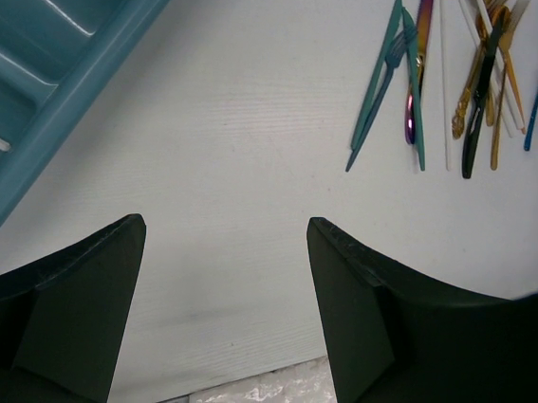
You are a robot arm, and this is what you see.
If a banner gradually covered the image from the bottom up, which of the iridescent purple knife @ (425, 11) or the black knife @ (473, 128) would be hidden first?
the black knife

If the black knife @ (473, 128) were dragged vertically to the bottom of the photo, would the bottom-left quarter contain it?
no

